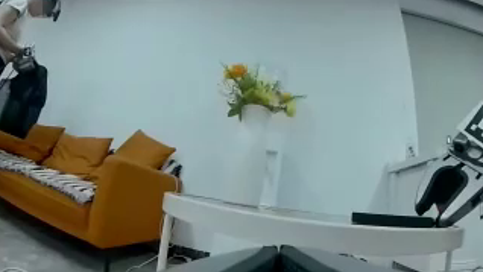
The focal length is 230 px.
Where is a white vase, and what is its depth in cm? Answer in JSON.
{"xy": [246, 152], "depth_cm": 52.4}
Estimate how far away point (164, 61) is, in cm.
181.2
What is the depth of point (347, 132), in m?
1.57
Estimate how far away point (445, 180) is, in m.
0.32
